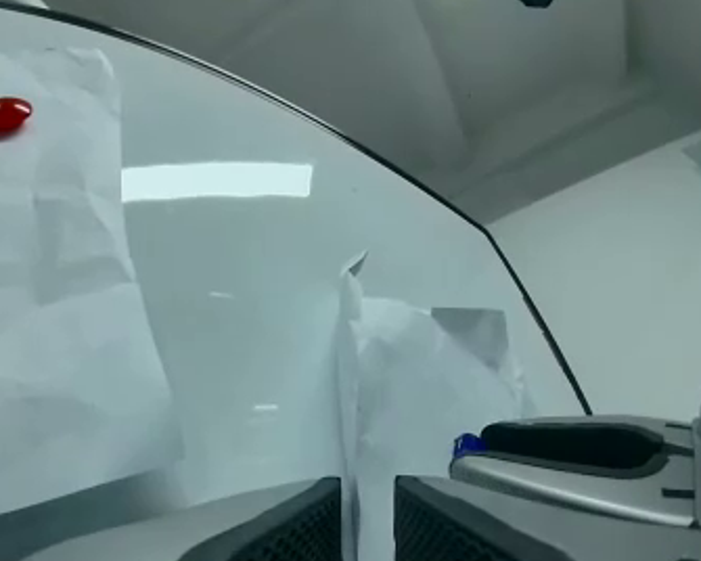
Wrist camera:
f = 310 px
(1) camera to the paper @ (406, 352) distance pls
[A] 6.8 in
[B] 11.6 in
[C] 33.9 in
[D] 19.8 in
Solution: [A]
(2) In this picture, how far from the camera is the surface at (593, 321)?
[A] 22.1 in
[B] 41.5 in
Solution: [B]
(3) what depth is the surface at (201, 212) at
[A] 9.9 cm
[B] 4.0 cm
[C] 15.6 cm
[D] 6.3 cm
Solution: [C]
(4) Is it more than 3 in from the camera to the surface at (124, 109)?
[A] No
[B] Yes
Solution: [B]
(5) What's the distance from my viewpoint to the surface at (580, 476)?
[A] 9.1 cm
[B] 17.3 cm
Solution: [A]
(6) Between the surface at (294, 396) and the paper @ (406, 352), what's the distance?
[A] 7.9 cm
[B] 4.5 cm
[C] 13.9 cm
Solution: [A]
